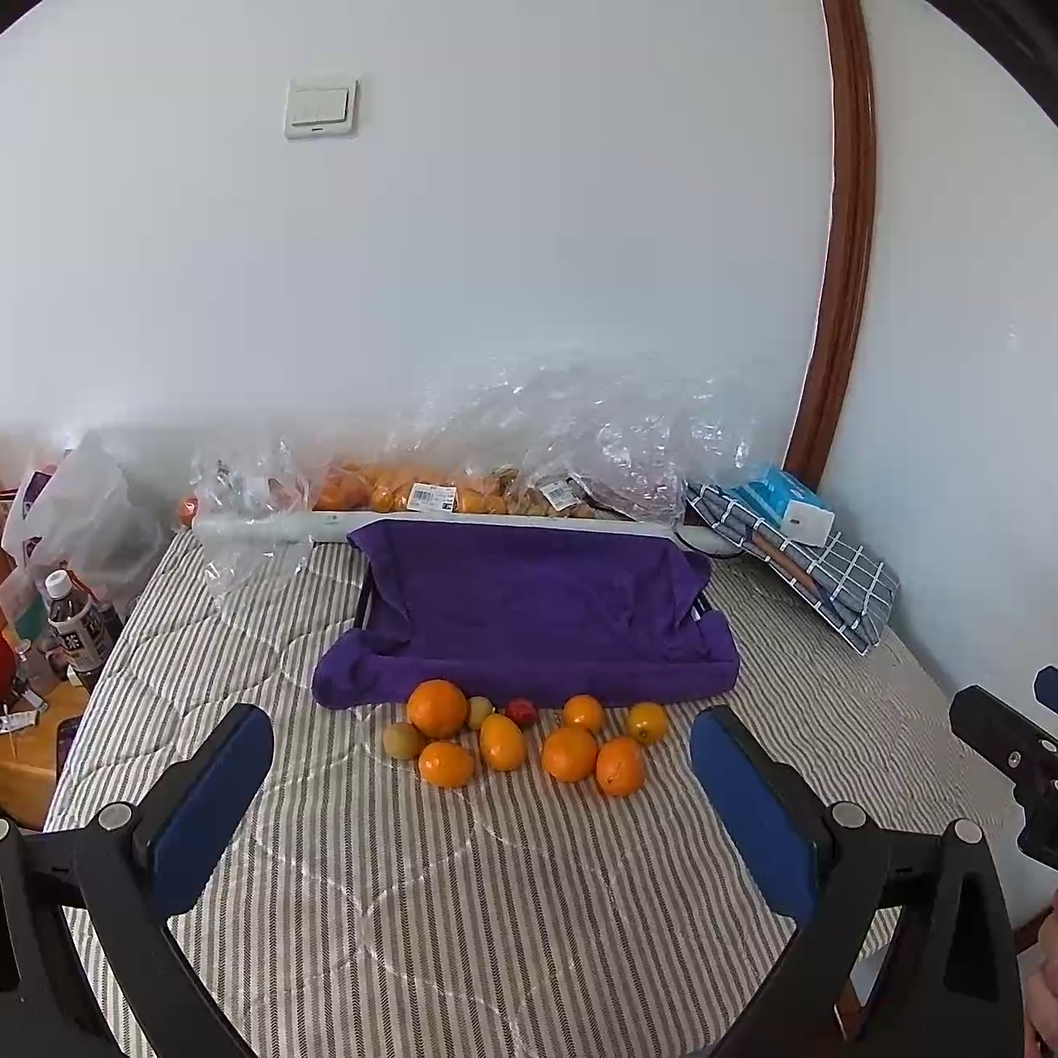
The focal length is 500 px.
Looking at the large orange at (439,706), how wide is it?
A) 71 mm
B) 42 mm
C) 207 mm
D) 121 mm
B
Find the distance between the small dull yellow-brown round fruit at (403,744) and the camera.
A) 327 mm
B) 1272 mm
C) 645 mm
A
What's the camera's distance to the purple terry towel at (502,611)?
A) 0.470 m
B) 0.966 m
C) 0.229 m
A
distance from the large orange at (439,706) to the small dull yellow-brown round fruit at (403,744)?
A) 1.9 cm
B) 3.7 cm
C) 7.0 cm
B
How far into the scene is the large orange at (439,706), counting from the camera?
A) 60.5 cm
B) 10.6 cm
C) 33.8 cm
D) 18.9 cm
C
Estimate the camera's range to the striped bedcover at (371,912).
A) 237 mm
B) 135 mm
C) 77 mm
A
